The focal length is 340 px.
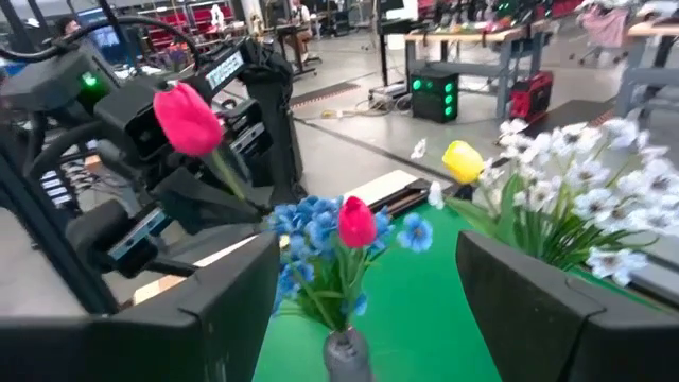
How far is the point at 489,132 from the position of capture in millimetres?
3353

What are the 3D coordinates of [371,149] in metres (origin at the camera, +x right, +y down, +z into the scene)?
(0.326, -0.386, 3.440)

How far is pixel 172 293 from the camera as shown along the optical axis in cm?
6.5

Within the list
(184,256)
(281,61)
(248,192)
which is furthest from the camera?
(184,256)

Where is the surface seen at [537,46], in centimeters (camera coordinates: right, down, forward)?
(196.0, -139.9, 337.4)

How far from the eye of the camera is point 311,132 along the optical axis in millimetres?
4142

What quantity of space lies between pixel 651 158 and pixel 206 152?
35.2 centimetres

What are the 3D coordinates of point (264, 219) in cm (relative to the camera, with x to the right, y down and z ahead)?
(-6.1, 2.6, 28.1)

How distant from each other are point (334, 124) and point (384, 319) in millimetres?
3821

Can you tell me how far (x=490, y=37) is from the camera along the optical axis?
313.5cm

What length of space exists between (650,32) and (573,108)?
112.6cm

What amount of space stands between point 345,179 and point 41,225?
8.374ft

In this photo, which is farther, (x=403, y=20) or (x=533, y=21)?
(x=403, y=20)

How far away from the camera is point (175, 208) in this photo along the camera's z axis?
27.2 cm

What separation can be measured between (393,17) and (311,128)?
1.564 metres

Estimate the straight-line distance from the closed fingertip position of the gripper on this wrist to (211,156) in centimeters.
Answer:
19.5

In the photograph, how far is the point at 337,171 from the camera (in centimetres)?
313.3

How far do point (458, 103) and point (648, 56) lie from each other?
155.7 centimetres

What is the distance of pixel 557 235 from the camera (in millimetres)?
382

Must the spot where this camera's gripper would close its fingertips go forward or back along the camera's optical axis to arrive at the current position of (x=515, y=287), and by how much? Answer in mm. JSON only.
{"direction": "back", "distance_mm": 32}

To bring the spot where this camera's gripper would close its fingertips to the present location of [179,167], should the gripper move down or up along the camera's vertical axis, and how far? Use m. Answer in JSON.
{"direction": "up", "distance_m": 0.035}

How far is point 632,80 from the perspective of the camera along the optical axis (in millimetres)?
2814

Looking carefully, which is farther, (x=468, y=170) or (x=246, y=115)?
(x=468, y=170)

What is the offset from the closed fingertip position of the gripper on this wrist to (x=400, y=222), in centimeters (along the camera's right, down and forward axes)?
(13.7, 6.4, 71.8)

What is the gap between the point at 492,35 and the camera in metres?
3.136

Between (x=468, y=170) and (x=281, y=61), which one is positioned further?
(x=281, y=61)

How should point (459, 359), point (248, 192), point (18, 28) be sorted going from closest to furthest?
point (248, 192) → point (459, 359) → point (18, 28)
